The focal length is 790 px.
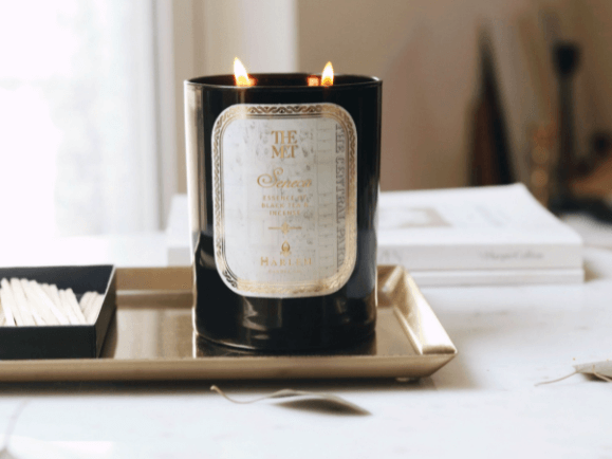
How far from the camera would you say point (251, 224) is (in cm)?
39

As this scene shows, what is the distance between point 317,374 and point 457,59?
1573 mm

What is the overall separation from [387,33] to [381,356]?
142cm

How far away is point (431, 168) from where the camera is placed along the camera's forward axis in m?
1.84

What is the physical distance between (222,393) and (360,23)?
1.38 meters

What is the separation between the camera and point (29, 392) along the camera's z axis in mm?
381

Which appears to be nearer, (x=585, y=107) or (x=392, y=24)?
(x=392, y=24)

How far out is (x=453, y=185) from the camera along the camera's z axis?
1903 millimetres

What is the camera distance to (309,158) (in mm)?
386

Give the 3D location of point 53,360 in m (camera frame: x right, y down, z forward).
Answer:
(-0.12, 0.06, 0.37)

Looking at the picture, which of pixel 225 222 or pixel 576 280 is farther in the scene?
pixel 576 280

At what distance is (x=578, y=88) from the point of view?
222 cm

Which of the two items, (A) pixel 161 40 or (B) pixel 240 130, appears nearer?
(B) pixel 240 130

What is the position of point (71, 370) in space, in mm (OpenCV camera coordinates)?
(-112, 67, 375)

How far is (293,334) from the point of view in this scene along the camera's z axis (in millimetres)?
398

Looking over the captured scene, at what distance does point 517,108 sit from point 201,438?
5.83ft

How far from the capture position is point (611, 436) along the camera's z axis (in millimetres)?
342

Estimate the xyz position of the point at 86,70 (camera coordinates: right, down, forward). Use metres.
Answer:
(-0.36, -0.26, 1.29)

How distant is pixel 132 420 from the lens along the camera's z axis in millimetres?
354

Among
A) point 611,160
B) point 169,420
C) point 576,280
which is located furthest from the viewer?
point 611,160

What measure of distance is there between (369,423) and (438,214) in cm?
40

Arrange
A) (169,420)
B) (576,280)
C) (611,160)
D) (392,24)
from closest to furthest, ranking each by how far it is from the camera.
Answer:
(169,420) < (576,280) < (392,24) < (611,160)

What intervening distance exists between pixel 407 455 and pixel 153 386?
0.14m
